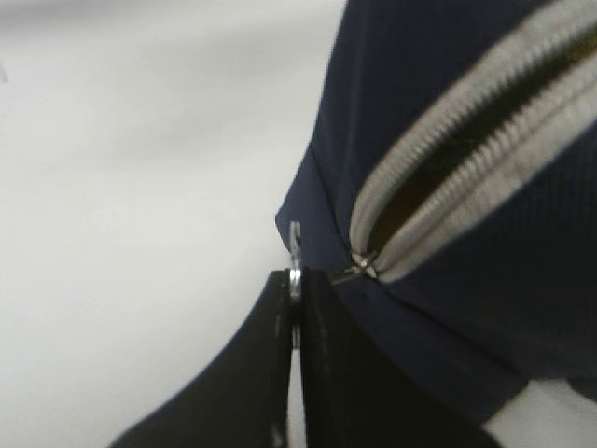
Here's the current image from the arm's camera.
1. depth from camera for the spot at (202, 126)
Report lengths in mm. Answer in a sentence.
From where the picture was taken, the spot at (202, 126) is about 317 millimeters away.
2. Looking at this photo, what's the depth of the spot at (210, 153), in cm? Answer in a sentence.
The spot at (210, 153) sits 30.1 centimeters from the camera.
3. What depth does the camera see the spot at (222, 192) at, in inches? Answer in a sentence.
Looking through the camera, the spot at (222, 192) is about 11.0 inches away.
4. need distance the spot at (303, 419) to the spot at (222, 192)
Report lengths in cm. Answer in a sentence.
The direct distance between the spot at (303, 419) and the spot at (222, 192) works out to 13.7 centimeters.
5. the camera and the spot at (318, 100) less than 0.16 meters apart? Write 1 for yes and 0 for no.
0
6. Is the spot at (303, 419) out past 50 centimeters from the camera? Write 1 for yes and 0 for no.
0
